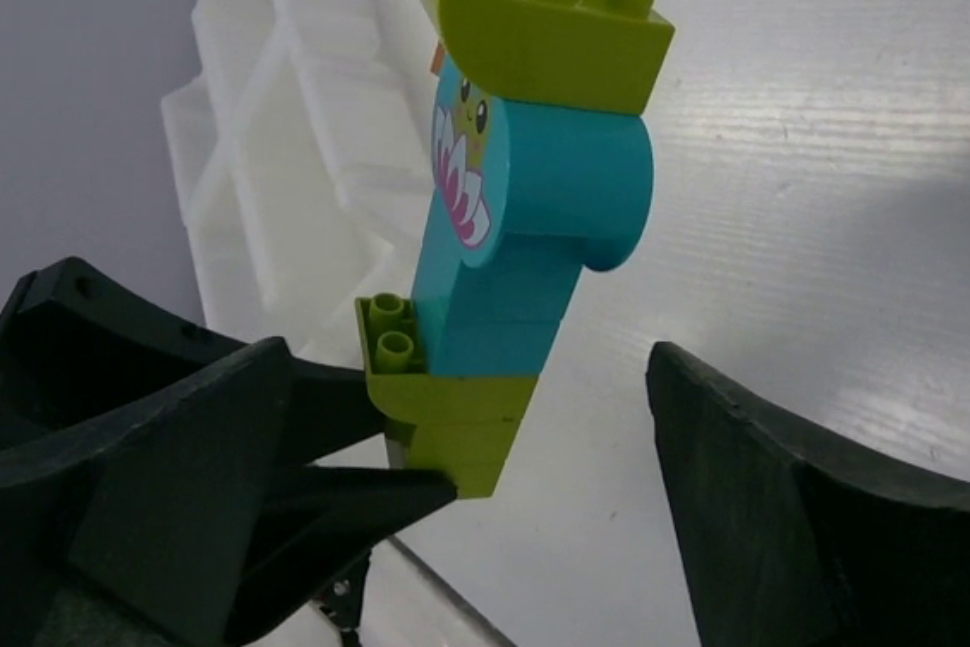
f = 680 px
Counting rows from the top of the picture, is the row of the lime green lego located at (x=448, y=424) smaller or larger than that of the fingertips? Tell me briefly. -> The row number is larger for the lime green lego located at (x=448, y=424).
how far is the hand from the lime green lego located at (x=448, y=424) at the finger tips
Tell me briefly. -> 4.2 cm, roughly.
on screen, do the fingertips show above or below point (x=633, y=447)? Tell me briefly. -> The fingertips appear above point (x=633, y=447) in the frame.
